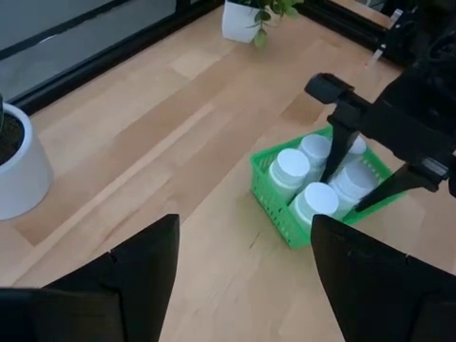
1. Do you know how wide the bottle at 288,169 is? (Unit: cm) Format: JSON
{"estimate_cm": 3.7}
